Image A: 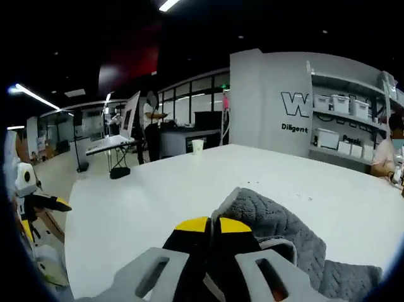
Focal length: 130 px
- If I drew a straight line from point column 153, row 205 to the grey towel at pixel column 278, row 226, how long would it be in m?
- It comes to 0.32 metres.
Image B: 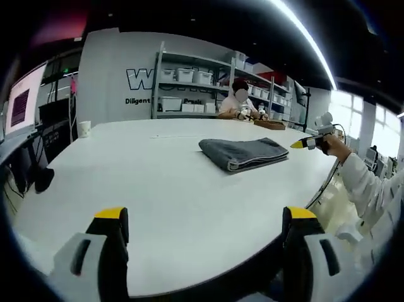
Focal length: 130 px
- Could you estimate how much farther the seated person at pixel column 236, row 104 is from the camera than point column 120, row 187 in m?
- Roughly 1.42 metres.
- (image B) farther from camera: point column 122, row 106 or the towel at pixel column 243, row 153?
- I'd go with point column 122, row 106.
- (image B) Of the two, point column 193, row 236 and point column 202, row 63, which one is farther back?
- Point column 202, row 63.
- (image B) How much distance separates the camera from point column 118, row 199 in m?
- Maybe 0.20 metres.
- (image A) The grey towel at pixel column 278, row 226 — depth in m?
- Maybe 0.10 metres.
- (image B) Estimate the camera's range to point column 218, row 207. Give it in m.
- The camera is 0.22 metres from point column 218, row 207.
